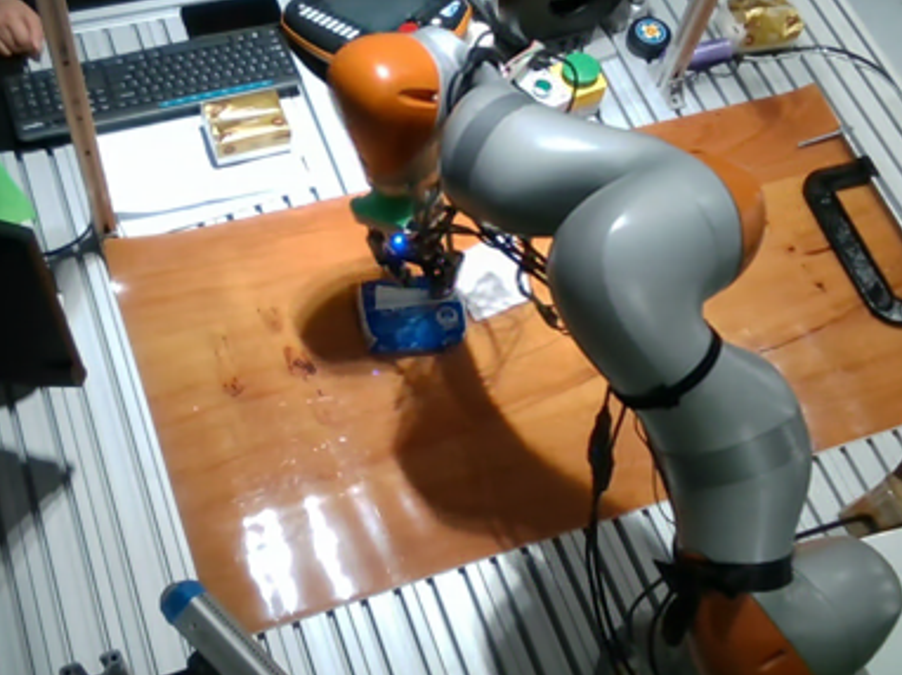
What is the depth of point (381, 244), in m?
1.455
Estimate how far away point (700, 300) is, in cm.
91.6
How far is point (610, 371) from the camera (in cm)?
93.9
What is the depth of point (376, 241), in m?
1.451
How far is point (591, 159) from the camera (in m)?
0.997
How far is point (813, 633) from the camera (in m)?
0.944
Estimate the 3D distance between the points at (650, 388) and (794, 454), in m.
0.144
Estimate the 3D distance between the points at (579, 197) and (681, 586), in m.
0.376
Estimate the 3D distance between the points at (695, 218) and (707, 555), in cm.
30.1
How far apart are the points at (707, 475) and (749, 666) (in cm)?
17.3
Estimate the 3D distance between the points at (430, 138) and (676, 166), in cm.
34.6
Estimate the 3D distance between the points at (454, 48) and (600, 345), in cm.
44.7
